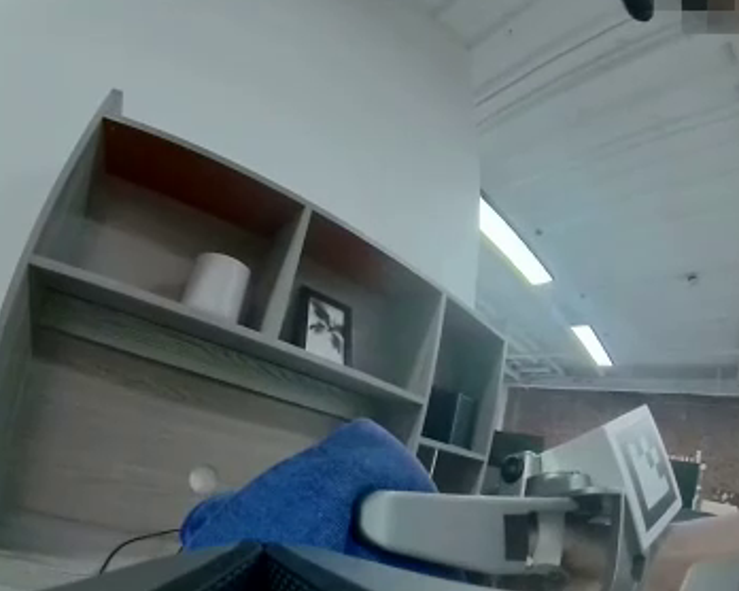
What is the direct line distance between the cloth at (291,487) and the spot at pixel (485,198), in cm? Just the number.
227.9
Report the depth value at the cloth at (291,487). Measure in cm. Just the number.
11.6
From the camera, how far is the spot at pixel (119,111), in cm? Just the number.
34.0
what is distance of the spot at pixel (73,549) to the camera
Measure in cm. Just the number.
18.9
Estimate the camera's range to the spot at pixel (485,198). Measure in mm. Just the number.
2149
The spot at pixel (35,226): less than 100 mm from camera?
no
